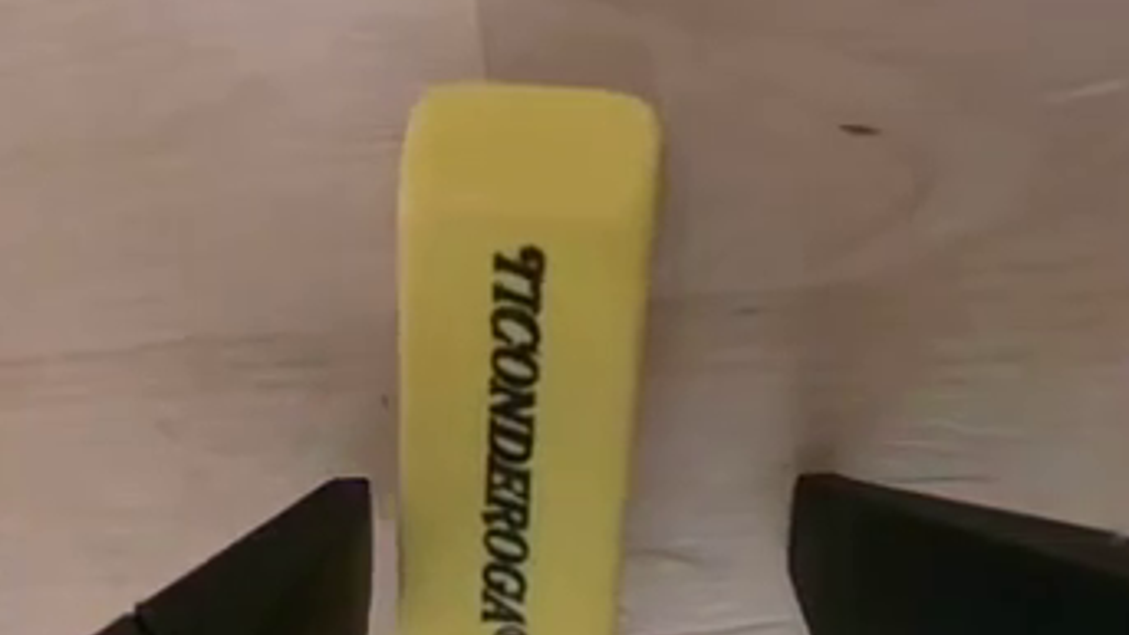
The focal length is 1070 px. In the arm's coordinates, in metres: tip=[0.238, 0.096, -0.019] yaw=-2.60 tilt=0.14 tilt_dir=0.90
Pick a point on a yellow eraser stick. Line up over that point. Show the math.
Yellow eraser stick: at (531, 429)
Where the gripper would land: (599, 525)
Error right in the picture: about -0.006 m
Error up in the picture: about 0.017 m
Picture right, in the arm's axes = (cos(yaw), sin(yaw)) = (cos(-2.60), sin(-2.60)) = (-0.857, -0.516)
Picture up, in the arm's axes = (-sin(yaw), cos(yaw)) = (0.516, -0.857)
Move = error right * picture right + error up * picture up = -0.006 * (-0.857, -0.516) + 0.017 * (0.516, -0.857) = (0.014, -0.011) m
Target = tip + move = (0.238, 0.096) + (0.014, -0.011) = (0.252, 0.085) m
Length of the move = sqrt(0.014^2 + (-0.011)^2) = 0.018 m
Lined up before the move (within 0.02 m)? 0.018 < 0.02, so yes
